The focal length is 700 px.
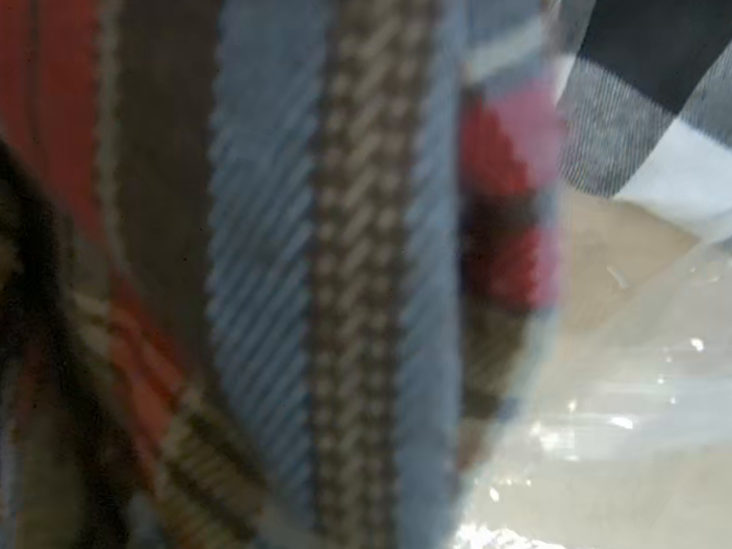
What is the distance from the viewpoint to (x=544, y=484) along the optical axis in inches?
9.08

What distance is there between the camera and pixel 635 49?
19.0cm

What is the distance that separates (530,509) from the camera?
230 millimetres

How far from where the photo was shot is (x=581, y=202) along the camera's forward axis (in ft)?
0.730

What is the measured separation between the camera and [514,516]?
230 millimetres

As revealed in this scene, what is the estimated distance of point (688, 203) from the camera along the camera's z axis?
0.211 meters
